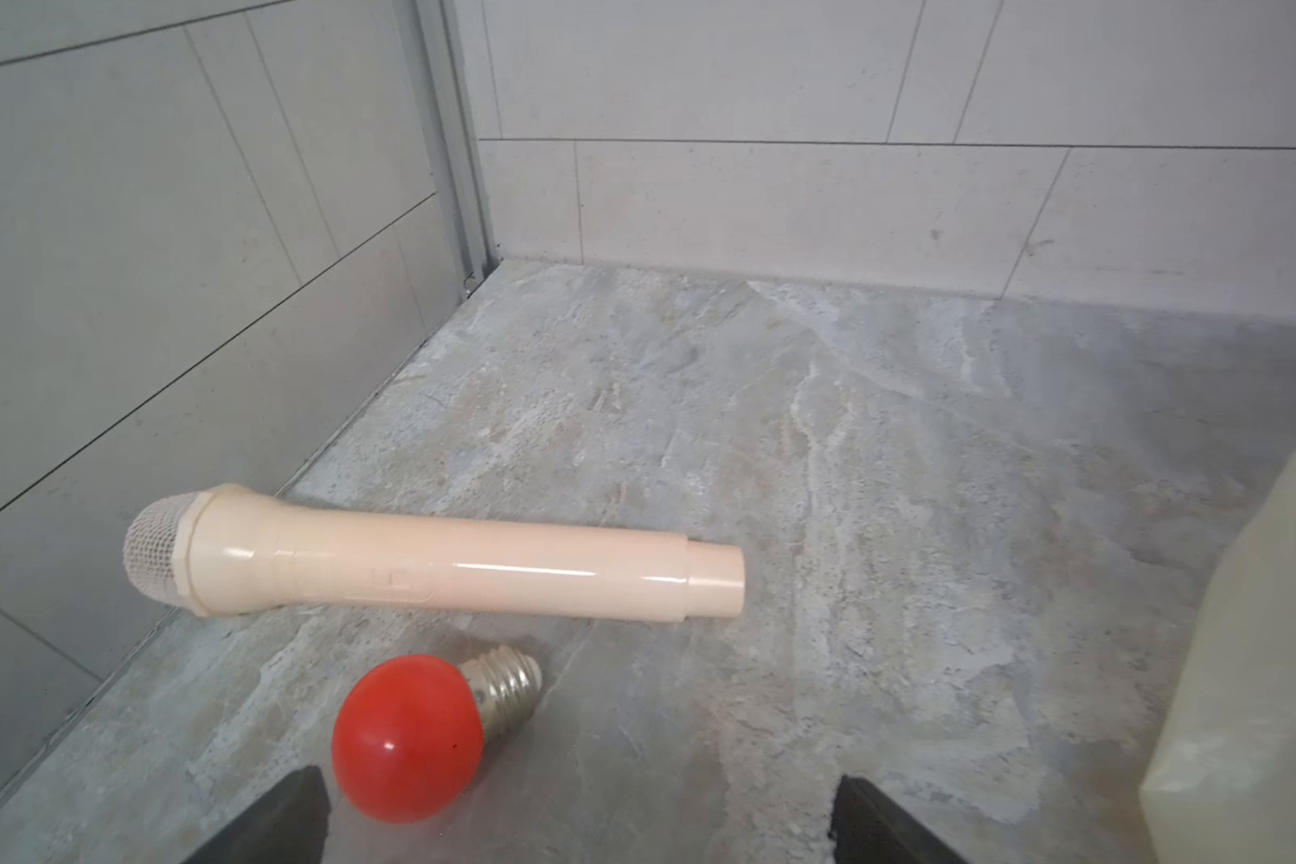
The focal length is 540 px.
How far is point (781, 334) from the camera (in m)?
0.316
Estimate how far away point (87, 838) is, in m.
0.168
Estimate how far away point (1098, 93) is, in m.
0.297
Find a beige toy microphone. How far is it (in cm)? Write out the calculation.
Location: (228, 549)
Edges: (123, 549), (742, 556)
Apparent size = sqrt((742 - 123)^2 + (556 - 549)^2) = 619 px
Physical size: about 22.3 cm
Depth = focal length * physical size / apparent size = 540 * 22.3 / 619 = 19.5 cm
